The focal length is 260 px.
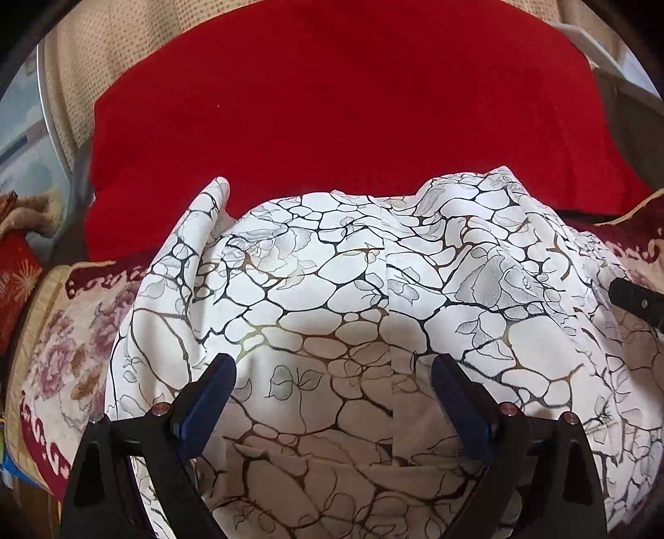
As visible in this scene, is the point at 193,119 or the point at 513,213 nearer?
the point at 513,213

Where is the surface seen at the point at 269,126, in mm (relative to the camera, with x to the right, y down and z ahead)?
(-94, -247, 332)

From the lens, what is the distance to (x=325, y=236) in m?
0.202

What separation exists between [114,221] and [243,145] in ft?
1.168

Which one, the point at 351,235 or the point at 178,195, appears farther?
the point at 178,195

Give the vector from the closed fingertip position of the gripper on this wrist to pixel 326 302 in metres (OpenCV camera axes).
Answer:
(-0.002, -0.025, 0.027)

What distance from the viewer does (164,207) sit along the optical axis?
37.7 centimetres

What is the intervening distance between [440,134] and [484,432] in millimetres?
376

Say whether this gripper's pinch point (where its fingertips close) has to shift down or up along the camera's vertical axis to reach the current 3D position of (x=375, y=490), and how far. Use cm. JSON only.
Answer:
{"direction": "down", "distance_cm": 4.3}

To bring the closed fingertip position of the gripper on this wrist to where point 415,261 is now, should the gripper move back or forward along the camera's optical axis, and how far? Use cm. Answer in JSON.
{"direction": "forward", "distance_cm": 3.9}

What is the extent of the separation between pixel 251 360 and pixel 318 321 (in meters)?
0.045

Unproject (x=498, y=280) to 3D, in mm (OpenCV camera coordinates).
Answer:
(94, -3, 122)

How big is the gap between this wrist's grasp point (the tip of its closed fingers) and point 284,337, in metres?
0.030

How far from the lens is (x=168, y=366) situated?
0.128m

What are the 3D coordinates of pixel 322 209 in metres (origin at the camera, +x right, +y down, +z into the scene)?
(-0.007, -0.070, 0.226)

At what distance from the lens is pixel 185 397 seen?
0.246 ft

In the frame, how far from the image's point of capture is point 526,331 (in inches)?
3.88

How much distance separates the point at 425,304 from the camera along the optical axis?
142 mm

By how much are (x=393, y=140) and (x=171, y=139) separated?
0.399 metres

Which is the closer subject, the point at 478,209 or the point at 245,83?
the point at 478,209

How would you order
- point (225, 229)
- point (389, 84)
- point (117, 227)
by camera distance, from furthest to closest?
point (117, 227)
point (389, 84)
point (225, 229)

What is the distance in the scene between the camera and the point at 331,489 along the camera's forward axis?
7.6 cm

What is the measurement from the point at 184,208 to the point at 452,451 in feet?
1.508

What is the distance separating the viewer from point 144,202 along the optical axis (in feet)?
1.258

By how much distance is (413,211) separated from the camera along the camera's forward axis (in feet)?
0.749

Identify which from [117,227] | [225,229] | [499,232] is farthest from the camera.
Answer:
[117,227]

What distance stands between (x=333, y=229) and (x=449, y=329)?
0.123 m
